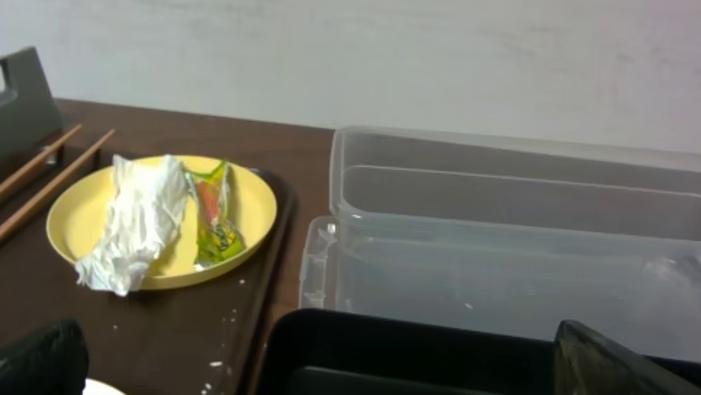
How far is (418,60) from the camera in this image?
558 mm

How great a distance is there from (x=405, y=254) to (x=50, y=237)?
26.4 cm

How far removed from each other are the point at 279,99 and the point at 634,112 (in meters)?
0.422

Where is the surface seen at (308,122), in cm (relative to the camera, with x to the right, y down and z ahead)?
(-5.6, -9.7, 60.8)

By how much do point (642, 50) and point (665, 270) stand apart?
1.108ft

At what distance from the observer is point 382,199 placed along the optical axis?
381 millimetres

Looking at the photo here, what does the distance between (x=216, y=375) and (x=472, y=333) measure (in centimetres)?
15.1

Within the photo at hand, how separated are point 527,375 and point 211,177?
0.968ft

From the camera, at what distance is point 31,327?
0.287m

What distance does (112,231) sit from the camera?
37.0cm

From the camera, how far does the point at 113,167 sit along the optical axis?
1.374ft

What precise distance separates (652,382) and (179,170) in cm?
41.3

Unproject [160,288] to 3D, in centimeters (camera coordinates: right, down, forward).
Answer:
(-13.5, 6.4, 32.4)

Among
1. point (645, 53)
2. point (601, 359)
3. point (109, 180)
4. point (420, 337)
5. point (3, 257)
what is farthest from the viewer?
point (645, 53)

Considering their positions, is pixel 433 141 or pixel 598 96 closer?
pixel 433 141

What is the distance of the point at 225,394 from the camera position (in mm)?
268

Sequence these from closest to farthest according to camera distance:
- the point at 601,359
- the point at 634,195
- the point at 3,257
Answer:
the point at 601,359 < the point at 3,257 < the point at 634,195

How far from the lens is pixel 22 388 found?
7.2 centimetres

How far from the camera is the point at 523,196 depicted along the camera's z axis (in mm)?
390

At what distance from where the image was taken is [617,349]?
0.083 m

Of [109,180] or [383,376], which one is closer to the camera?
[383,376]

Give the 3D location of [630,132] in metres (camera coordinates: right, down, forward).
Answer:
(0.331, -0.077, 0.583)

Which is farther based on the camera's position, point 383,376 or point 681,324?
point 681,324
